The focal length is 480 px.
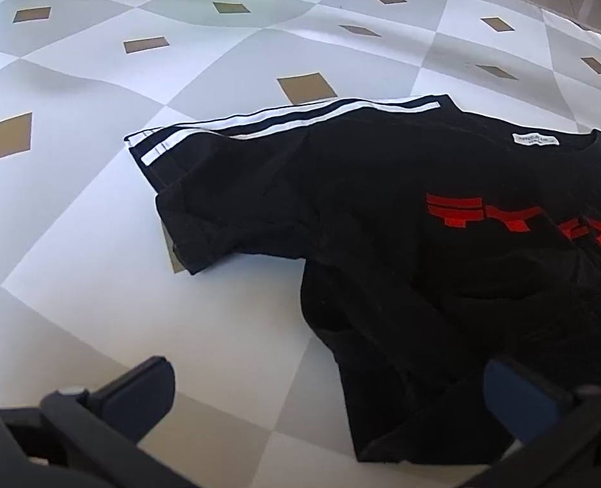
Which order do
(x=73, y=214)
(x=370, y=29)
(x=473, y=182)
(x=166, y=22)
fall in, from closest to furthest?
(x=73, y=214)
(x=473, y=182)
(x=166, y=22)
(x=370, y=29)

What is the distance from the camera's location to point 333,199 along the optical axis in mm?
301

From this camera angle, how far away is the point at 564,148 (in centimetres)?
36.2

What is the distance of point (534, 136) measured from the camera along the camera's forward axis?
37.2 centimetres

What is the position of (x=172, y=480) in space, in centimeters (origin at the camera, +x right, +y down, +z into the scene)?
(-2.0, 3.6, 6.5)

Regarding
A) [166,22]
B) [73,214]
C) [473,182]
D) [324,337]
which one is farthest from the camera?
[166,22]

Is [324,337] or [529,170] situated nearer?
[324,337]

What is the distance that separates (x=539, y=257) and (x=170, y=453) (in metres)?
0.224

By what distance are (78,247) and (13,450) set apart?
0.212 metres

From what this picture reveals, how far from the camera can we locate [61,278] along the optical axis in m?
0.246

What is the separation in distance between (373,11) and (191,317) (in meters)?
0.536

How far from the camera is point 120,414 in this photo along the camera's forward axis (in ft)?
0.354

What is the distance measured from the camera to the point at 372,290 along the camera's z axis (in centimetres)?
21.9

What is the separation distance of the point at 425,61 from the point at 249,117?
0.217m

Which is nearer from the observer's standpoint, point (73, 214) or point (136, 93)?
point (73, 214)

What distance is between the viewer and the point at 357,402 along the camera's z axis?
21.8 centimetres

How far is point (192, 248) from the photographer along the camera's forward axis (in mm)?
258

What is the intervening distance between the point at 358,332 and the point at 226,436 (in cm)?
8.0

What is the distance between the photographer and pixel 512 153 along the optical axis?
0.347 metres

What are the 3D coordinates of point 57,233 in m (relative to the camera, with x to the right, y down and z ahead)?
(-0.147, -0.007, 0.262)

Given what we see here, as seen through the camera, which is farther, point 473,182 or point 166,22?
point 166,22

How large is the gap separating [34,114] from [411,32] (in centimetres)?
46.2

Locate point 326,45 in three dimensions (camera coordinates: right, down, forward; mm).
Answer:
(25, -202, 456)
